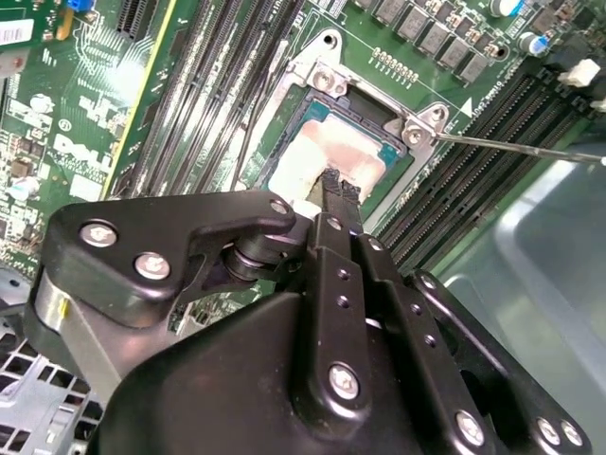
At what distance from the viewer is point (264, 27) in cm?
14.3

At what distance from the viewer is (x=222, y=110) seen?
0.159 m

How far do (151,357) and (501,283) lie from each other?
16.5 centimetres

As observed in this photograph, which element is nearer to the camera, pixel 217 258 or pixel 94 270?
pixel 94 270

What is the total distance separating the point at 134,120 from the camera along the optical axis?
13.3 centimetres

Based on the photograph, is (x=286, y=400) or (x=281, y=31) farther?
(x=281, y=31)

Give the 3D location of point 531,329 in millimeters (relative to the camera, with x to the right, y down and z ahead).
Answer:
(94, 42, 152)

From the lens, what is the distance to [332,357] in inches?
2.58

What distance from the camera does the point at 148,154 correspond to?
0.549ft

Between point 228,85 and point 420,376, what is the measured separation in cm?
13.0

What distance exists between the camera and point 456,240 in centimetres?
19.6

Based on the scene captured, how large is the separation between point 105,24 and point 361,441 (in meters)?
0.163

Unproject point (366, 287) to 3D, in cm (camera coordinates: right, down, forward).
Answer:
(1.9, 1.8, 10.7)

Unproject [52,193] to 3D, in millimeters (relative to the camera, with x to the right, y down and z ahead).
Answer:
(-122, -16, 182)

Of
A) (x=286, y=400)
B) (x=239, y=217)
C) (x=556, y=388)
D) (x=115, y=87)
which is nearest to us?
(x=286, y=400)

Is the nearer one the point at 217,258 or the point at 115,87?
the point at 217,258

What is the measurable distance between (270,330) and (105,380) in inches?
1.17

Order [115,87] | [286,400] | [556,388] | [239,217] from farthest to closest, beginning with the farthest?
[115,87] → [556,388] → [239,217] → [286,400]

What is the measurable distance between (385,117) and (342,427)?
0.133 metres

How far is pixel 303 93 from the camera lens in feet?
0.513

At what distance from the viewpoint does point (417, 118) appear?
6.28 inches

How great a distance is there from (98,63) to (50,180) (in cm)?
6.5

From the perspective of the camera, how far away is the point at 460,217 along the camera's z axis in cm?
18.9
